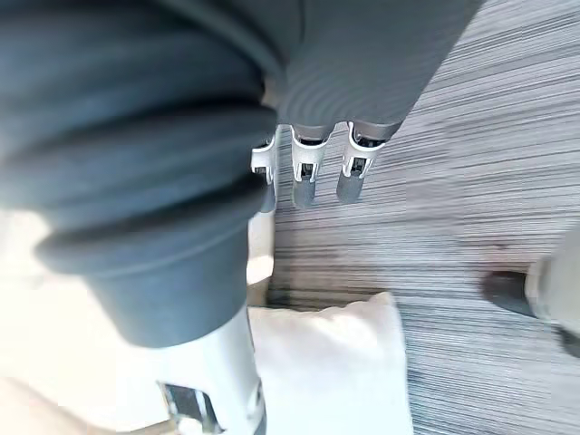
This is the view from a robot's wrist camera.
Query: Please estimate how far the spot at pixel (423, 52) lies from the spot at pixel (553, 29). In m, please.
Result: That's roughly 0.698 metres.
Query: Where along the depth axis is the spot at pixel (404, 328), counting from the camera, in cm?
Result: It's about 52.1 centimetres away.
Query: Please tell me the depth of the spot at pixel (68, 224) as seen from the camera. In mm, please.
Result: Close to 50 millimetres.
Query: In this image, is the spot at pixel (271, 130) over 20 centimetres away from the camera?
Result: No.
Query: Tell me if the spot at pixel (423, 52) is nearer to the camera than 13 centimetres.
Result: Yes.
